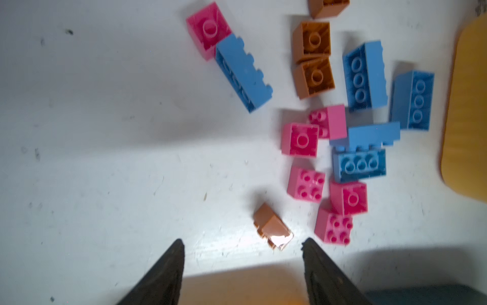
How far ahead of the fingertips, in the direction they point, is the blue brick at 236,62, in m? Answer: 0.107 meters
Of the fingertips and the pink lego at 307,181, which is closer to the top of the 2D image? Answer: the pink lego at 307,181
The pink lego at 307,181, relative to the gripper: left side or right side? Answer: right
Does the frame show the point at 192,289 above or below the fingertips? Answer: below
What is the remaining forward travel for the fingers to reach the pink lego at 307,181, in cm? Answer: 8.4 centimeters
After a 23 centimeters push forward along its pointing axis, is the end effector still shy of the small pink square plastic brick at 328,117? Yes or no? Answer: no
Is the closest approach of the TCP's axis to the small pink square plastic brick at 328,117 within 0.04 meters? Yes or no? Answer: no
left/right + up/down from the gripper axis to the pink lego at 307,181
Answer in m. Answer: 0.069 meters to the right, 0.021 meters down
